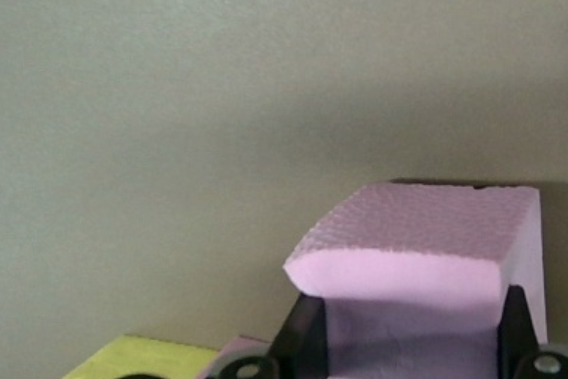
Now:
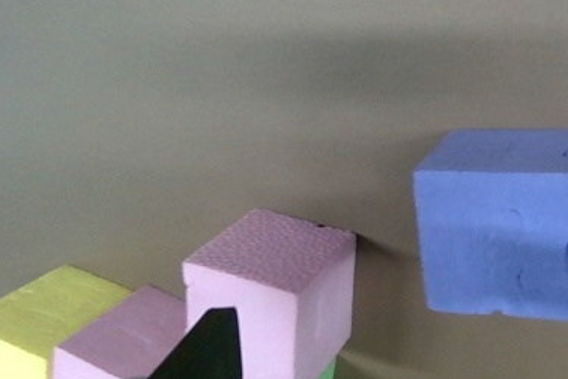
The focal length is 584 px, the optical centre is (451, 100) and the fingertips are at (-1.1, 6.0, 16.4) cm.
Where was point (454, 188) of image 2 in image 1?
out of view
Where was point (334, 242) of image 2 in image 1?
[514, 200]
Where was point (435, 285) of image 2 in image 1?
out of view
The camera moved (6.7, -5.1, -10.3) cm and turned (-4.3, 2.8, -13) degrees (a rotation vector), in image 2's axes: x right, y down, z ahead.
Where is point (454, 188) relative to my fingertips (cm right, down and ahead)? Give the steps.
Same point in image 1: out of view, so can't triangulate
Estimated depth: about 21.5 cm
Right of the camera = (x - centre x) * depth / focal length = (454 - 451) * 21.5 / 584 = 0.1 cm
Down from the camera = (y - centre y) * depth / focal length = (188 - 100) * 21.5 / 584 = 3.2 cm
Offset = (right, down, depth) - fingertips = (0.1, 3.2, 21.5) - (-1.1, 6.0, 16.4) = (1.2, -2.8, 5.1) cm
Would closing now pinch that exact spot? no
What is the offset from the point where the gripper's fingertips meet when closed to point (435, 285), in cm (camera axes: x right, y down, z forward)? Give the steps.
Same point in image 1: out of view, so can't triangulate
Estimated depth: about 22.6 cm
Right of the camera = (x - centre x) * depth / focal length = (435 - 451) * 22.6 / 584 = -0.6 cm
Down from the camera = (y - centre y) * depth / focal length = (285 - 100) * 22.6 / 584 = 7.2 cm
Offset = (right, down, depth) - fingertips = (-0.6, 7.2, 22.6) - (-1.1, 6.0, 16.4) = (0.5, 1.2, 6.2) cm
Would closing now pinch that exact spot? no
